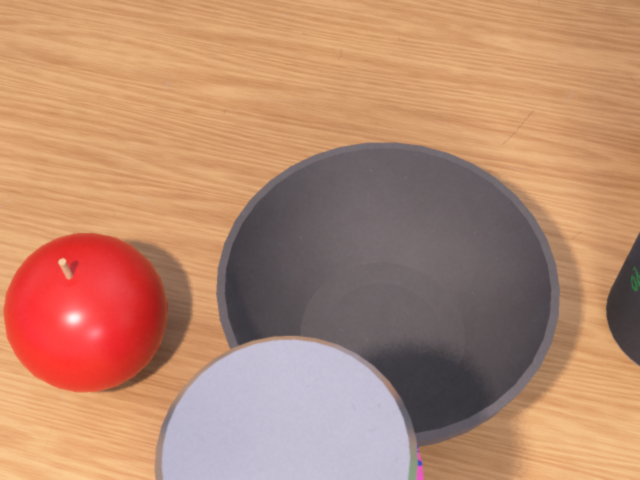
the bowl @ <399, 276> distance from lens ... 388 mm
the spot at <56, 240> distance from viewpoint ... 349 mm
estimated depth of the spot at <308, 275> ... 383 mm
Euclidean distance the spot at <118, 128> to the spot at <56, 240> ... 101 mm
